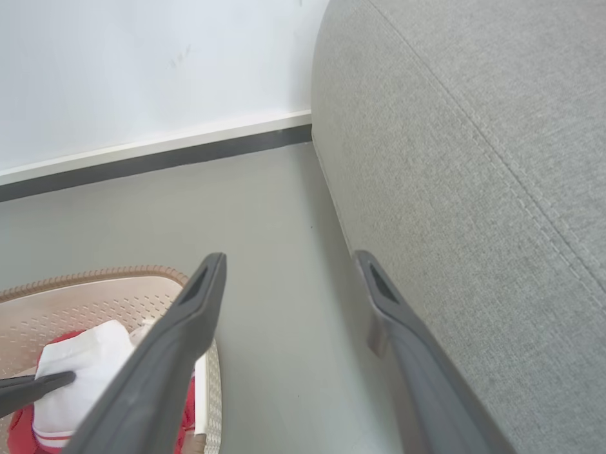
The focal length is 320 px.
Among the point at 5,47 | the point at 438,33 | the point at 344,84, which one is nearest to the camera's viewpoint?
the point at 438,33

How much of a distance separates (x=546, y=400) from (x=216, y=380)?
0.262 meters

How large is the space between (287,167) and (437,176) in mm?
460

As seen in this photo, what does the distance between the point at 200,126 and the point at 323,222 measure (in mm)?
303

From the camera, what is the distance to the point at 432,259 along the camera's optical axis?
20.5 cm

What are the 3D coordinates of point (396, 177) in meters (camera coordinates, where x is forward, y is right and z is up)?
(0.244, 0.071, 0.037)

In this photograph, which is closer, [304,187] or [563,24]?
[563,24]

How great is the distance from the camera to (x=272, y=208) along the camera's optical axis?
58.2 centimetres

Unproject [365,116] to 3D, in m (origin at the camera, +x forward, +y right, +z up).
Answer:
(0.287, 0.055, 0.096)

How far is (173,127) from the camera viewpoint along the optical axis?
60.7 centimetres

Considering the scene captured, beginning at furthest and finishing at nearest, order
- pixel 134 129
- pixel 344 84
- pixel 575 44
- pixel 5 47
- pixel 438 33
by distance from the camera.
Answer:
pixel 134 129 → pixel 5 47 → pixel 344 84 → pixel 438 33 → pixel 575 44

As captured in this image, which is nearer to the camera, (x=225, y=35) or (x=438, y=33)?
(x=438, y=33)

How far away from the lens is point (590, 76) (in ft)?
0.571

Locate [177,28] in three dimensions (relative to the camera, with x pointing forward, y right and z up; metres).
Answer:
(0.489, -0.186, 0.295)

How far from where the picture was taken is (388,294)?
0.094 meters

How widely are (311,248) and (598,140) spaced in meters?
0.397

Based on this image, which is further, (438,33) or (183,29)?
(183,29)

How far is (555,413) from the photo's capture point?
137 mm

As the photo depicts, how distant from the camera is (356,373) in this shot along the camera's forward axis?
0.400 m

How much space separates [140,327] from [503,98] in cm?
46.9

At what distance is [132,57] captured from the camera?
50.4 cm

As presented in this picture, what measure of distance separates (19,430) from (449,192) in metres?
0.499

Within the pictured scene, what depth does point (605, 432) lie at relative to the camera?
0.121m
